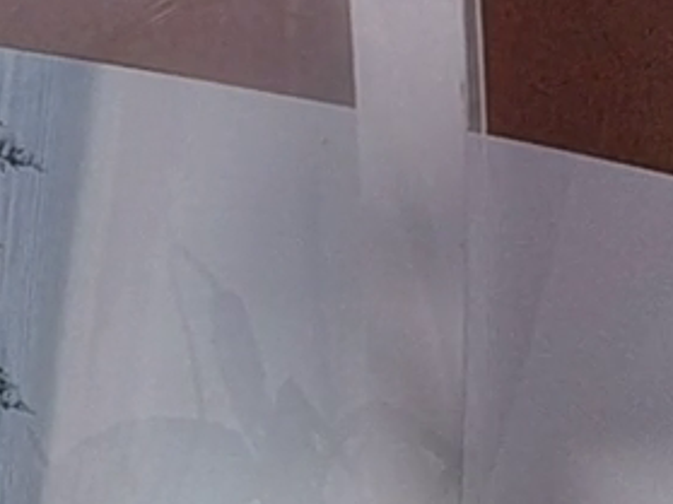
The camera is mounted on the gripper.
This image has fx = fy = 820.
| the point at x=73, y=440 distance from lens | 7.0 inches. |
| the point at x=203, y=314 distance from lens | 6.2 inches. |
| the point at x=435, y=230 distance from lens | 5.3 inches. |
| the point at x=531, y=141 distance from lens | 5.0 inches. |
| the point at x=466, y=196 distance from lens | 5.2 inches. |
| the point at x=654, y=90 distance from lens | 4.6 inches. |
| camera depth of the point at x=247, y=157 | 6.0 inches. |
